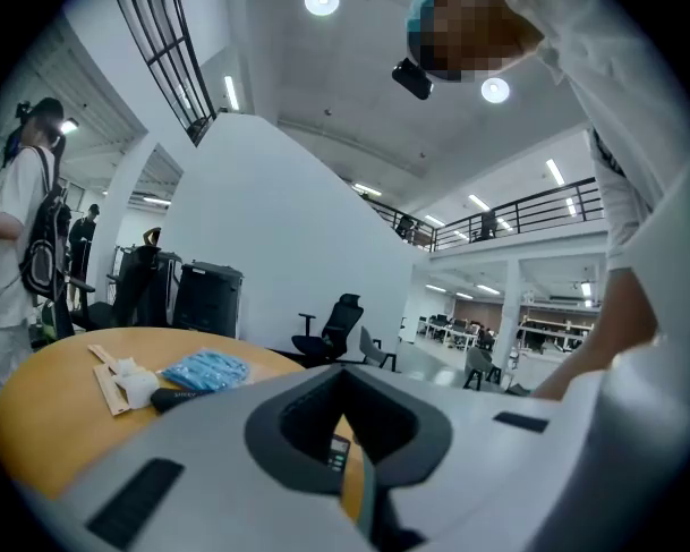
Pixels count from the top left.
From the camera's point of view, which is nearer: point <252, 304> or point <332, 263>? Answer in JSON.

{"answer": "point <252, 304>"}

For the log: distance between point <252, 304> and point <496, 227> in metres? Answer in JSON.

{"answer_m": 5.29}

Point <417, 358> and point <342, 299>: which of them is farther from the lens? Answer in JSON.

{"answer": "point <417, 358>"}

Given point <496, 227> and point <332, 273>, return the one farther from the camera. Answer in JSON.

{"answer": "point <496, 227>"}

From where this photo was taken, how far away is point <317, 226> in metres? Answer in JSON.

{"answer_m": 2.27}

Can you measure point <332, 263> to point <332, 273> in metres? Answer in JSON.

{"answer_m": 0.14}

